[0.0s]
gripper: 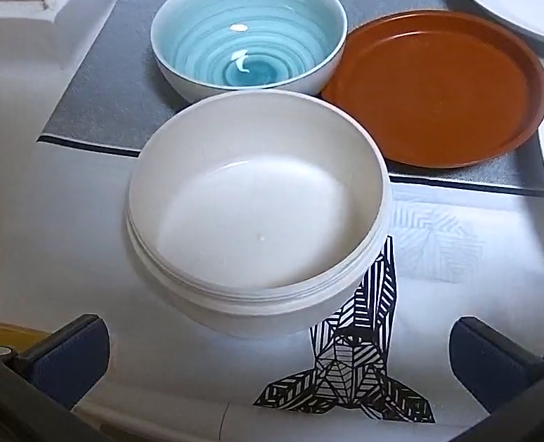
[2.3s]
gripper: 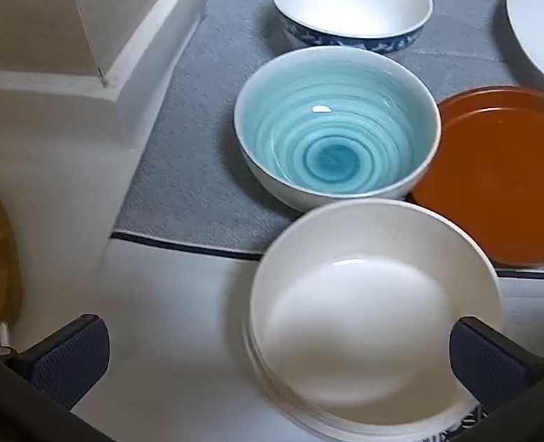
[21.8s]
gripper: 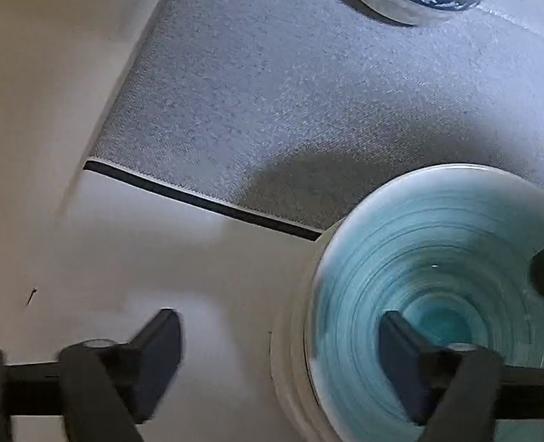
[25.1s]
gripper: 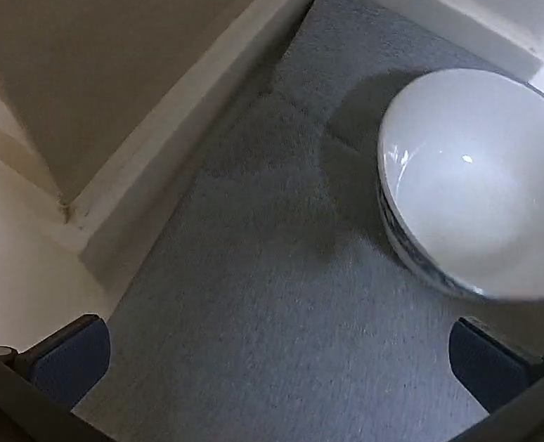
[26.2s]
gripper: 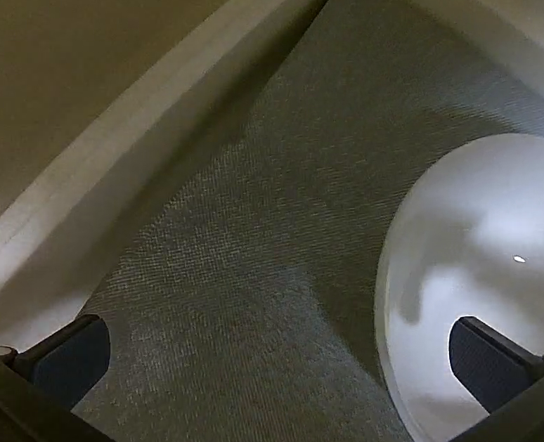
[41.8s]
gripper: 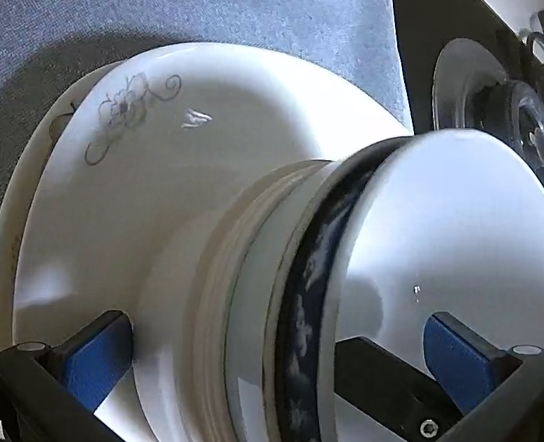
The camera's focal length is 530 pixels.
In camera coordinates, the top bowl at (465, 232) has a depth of 0.161 meters.
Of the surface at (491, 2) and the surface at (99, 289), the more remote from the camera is the surface at (491, 2).
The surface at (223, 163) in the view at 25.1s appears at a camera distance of 0.262 meters.
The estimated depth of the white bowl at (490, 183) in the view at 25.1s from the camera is 0.265 meters.
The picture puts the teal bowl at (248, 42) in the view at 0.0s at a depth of 0.350 meters.
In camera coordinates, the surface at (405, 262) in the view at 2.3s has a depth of 0.287 meters.
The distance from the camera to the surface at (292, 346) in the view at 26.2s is 0.187 meters.
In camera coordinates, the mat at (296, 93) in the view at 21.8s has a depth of 0.276 meters.
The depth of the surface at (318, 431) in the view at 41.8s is 0.100 meters.
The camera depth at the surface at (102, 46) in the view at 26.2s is 0.136 meters.
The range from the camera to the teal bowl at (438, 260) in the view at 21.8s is 0.189 meters.
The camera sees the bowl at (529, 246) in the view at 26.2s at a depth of 0.184 meters.
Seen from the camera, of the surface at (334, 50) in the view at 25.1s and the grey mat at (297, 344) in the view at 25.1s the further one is the surface at (334, 50) in the view at 25.1s.
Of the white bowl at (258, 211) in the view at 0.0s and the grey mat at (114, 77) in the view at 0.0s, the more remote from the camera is the grey mat.
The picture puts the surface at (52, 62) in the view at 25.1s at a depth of 0.140 meters.
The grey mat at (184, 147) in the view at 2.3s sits 0.349 meters from the camera.
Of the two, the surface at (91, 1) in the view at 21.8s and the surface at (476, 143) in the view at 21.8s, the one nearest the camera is the surface at (91, 1) in the view at 21.8s.
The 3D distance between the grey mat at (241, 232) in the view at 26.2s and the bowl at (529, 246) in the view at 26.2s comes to 0.112 meters.
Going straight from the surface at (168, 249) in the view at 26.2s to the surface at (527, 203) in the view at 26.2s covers 0.136 meters.
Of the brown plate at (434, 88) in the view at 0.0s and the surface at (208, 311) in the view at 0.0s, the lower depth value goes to the surface at (208, 311) in the view at 0.0s.
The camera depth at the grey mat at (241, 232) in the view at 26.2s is 0.200 meters.
